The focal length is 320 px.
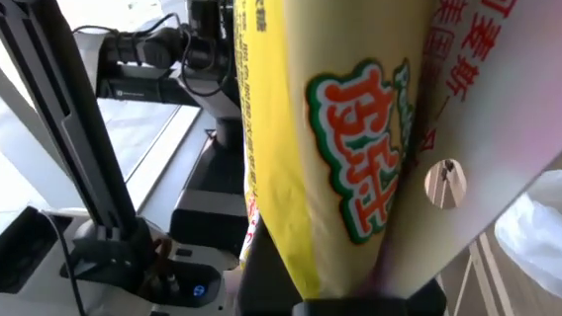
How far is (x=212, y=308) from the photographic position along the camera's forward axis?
17.70 inches

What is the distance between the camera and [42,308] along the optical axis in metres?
0.391

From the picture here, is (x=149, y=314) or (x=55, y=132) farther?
(x=149, y=314)

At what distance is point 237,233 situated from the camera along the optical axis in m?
0.546

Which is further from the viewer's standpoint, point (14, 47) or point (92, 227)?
point (92, 227)

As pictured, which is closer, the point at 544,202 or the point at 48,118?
the point at 48,118

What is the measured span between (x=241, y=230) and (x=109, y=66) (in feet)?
1.217

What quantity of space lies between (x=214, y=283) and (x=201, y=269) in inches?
1.18

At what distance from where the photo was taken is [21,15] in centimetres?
22.1

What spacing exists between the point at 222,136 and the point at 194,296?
30.8 centimetres

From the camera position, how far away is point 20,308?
0.389m

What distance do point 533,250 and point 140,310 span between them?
51.8 centimetres

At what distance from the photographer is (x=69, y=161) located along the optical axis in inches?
12.48

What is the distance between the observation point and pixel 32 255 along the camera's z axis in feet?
1.403

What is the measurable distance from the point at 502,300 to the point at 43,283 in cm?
60.8

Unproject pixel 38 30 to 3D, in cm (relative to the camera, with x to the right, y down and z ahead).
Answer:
(-17.1, -9.0, 22.8)

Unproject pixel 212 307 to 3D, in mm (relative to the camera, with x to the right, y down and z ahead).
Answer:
(-97, 212, 451)

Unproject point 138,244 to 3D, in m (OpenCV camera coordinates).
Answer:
(-0.178, 0.108, 0.400)

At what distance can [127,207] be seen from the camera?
37.0 centimetres

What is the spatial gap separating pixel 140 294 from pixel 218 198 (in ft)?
0.642

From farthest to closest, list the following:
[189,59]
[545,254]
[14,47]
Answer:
1. [189,59]
2. [545,254]
3. [14,47]

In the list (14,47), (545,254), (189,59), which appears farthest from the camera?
(189,59)

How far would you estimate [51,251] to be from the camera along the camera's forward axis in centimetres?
43.2
